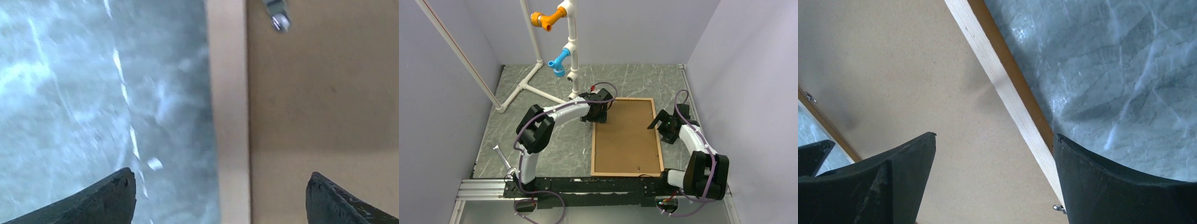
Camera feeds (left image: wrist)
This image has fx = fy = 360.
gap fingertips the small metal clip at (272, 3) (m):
0.074
